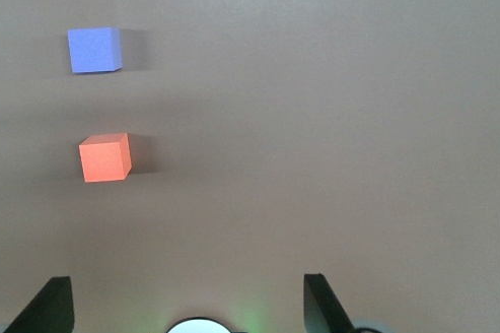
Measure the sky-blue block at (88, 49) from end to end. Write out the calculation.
Actual span ≈ 7.1 cm
Edges: (69, 51), (120, 48)
Span in pixels = √((120 - 69)² + (51 - 48)²) = 51 px
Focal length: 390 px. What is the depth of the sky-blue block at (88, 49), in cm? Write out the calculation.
Depth = focal length × actual span / span in pixels = 390 × 7.1 / 51 = 54.3 cm
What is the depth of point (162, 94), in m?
0.628
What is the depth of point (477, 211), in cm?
68.6
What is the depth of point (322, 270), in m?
0.716
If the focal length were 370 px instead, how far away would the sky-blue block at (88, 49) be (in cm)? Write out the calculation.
Depth = focal length × actual span / span in pixels = 370 × 7.1 / 51 = 51.5 cm
